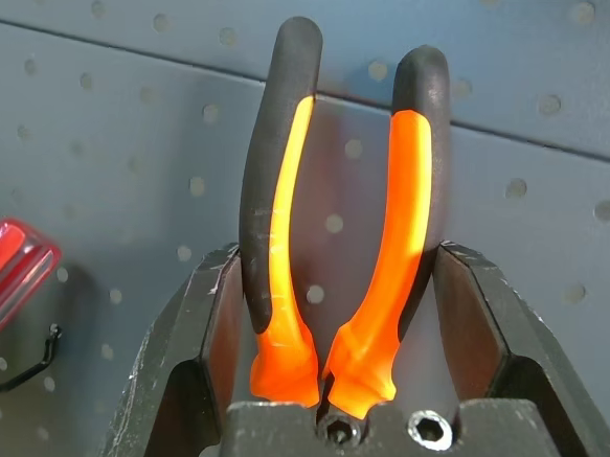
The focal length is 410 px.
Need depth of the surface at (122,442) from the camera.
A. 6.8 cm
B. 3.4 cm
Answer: A
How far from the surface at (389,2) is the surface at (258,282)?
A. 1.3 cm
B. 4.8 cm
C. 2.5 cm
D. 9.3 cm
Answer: D
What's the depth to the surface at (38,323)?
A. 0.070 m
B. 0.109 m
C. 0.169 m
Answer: C
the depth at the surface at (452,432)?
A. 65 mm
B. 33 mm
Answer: A
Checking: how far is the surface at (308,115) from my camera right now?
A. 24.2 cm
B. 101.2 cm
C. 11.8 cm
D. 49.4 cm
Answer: C
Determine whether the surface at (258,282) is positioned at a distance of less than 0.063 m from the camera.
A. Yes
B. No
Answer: B
